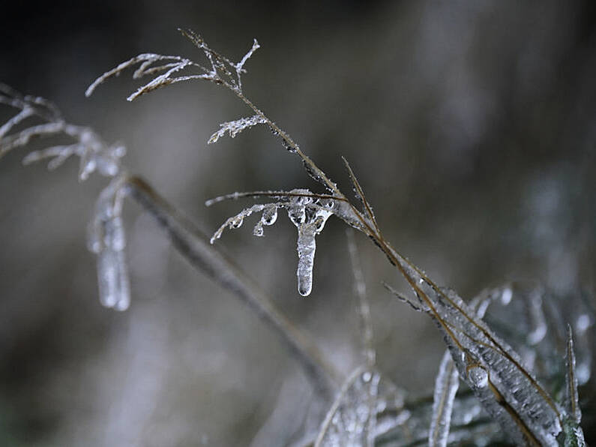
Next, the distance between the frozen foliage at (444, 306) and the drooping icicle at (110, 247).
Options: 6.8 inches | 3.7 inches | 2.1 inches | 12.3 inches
3.7 inches

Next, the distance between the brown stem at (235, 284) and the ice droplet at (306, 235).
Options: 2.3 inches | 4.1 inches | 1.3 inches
2.3 inches

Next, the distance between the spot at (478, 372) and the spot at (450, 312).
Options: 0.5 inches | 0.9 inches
0.5 inches

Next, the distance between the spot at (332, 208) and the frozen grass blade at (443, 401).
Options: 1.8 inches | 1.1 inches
1.8 inches

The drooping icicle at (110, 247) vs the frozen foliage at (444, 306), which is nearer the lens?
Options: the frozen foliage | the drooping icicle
the frozen foliage

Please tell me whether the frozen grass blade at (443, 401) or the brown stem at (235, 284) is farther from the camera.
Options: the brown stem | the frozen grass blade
the brown stem

